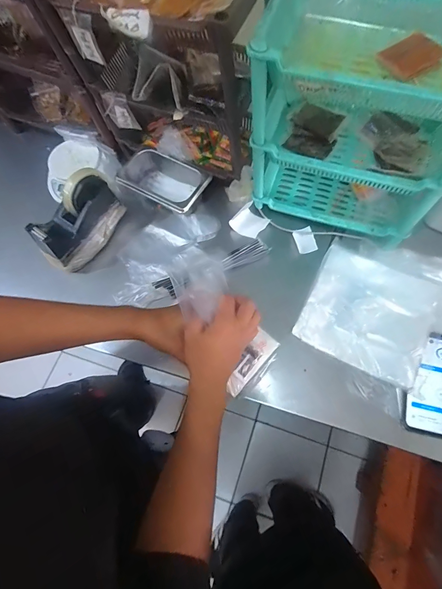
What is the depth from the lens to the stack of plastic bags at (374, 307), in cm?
54.4
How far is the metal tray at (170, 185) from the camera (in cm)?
64.3
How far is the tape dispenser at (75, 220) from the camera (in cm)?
57.1
